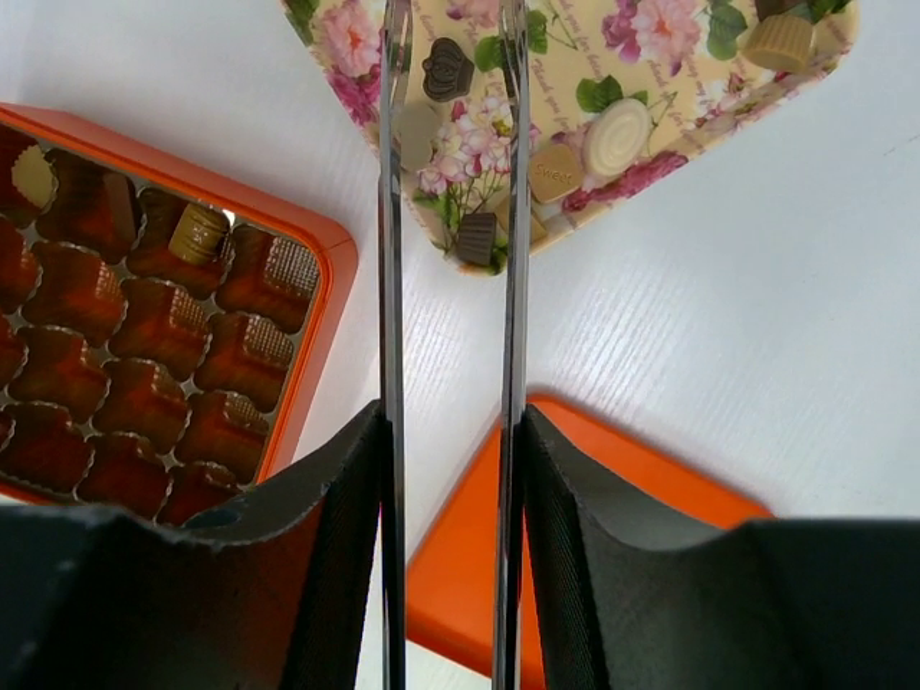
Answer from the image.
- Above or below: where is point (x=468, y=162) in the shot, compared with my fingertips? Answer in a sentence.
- Point (x=468, y=162) appears above the fingertips in the shot.
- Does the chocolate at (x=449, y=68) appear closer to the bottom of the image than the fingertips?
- No.
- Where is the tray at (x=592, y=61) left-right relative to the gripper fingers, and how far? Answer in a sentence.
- The lateral move that lines the hand up with the tray at (x=592, y=61) is 6.3 cm to the right.
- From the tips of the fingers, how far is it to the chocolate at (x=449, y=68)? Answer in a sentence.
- The distance separating the chocolate at (x=449, y=68) from the fingertips is 17.3 cm.
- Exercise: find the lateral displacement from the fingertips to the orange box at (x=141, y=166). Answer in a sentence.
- The horizontal offset in the image from the tool tip to the orange box at (x=141, y=166) is 13.5 cm to the left.
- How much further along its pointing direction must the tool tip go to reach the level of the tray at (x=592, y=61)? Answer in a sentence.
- In the gripper's forward direction, the gap from the tips to the tray at (x=592, y=61) measures 18.5 cm.
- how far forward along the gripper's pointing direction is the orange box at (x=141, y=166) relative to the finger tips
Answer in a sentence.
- The fingertips would draw even with the orange box at (x=141, y=166) after a forward move of 12.9 cm.
